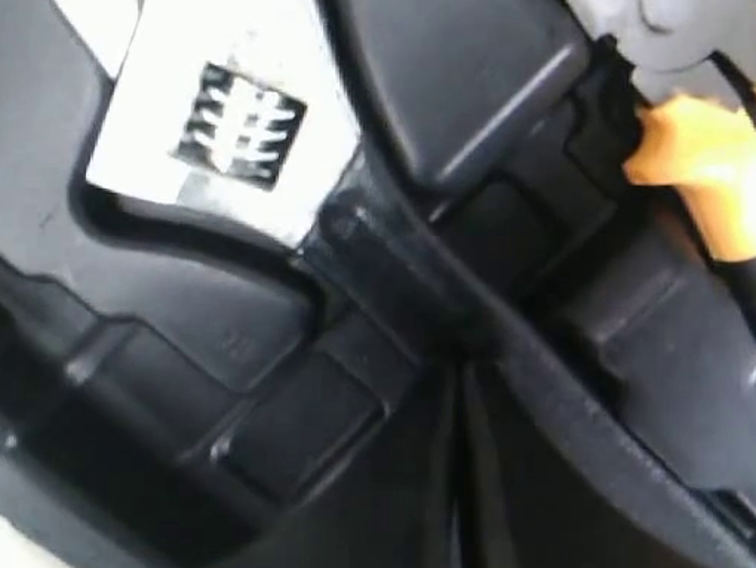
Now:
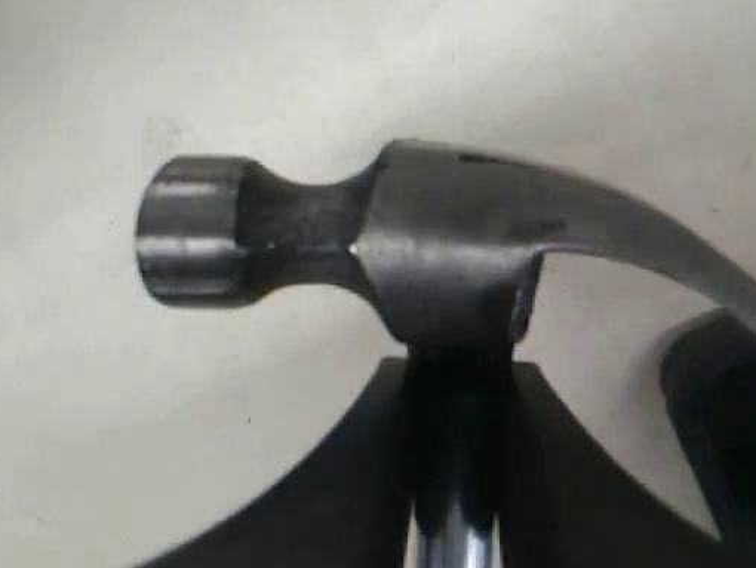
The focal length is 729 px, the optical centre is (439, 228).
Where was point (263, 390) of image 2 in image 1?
out of view
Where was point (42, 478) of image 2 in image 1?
out of view
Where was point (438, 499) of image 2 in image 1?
moved
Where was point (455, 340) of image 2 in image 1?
moved
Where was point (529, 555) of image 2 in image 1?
on the gripper
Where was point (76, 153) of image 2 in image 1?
out of view
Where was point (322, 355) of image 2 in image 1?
out of view
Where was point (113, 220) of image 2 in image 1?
out of view
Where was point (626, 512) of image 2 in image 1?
on the gripper
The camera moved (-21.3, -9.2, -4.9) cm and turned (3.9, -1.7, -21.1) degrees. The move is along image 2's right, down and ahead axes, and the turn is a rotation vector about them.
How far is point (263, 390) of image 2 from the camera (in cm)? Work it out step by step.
Match in image 1: out of view, so can't triangulate
Estimated depth ≈ 19.2 cm
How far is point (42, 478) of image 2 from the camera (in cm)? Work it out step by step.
Match in image 1: out of view, so can't triangulate
Estimated depth ≈ 19.6 cm
